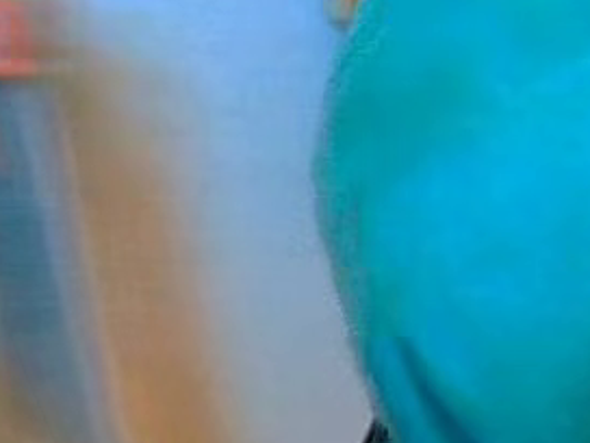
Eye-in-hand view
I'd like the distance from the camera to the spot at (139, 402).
211 millimetres
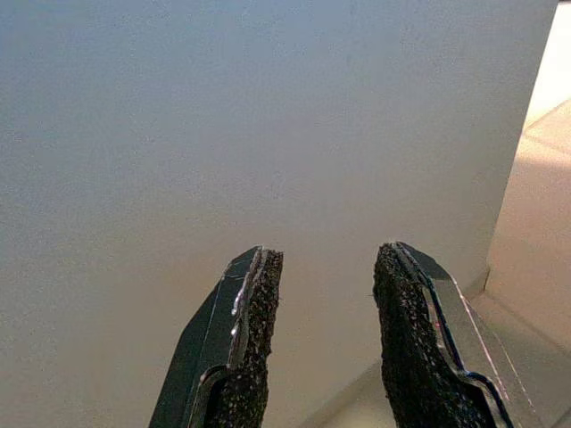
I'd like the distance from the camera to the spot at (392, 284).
88 millimetres
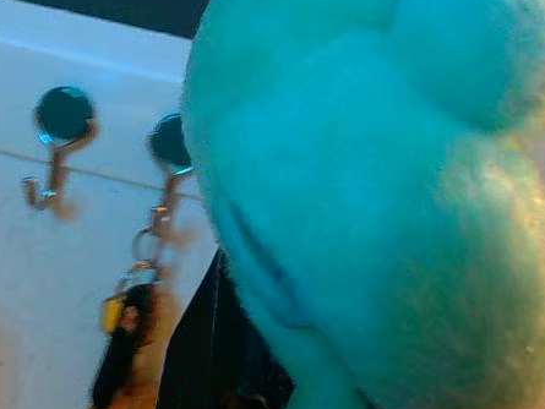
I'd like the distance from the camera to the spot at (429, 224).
56 millimetres
